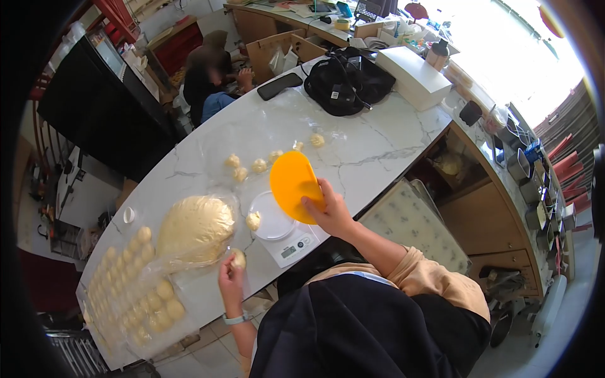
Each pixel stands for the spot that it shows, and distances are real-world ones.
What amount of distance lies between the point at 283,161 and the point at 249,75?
905 mm

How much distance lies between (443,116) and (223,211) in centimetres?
84.8

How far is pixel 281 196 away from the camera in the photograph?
379 mm

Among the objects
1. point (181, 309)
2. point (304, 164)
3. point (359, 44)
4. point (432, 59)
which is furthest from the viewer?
point (359, 44)

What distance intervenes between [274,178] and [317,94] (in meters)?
0.392

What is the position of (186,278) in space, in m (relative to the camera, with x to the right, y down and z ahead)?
(-0.386, 0.262, 0.477)

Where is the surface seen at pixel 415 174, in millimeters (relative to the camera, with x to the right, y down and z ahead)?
(695, -134, 1138)

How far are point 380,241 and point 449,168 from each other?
0.862 meters

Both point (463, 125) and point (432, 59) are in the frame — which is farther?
point (463, 125)

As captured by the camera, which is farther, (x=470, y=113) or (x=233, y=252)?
(x=470, y=113)

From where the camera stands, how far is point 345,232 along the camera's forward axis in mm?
354

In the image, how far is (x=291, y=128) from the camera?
576 mm

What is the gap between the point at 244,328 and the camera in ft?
1.101

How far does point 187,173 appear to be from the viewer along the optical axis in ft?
1.812

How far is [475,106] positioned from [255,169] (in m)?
0.880

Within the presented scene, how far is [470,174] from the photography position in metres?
0.843

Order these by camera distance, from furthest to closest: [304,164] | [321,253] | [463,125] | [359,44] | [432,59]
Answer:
[321,253]
[359,44]
[463,125]
[432,59]
[304,164]

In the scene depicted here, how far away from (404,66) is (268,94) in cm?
52.6

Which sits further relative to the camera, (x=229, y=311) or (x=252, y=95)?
(x=252, y=95)

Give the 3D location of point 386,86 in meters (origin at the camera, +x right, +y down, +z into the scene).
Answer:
(0.275, -0.388, 0.583)

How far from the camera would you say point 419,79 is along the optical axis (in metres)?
0.542

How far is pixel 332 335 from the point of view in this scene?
18.2 centimetres

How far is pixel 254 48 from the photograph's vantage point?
91.0 centimetres
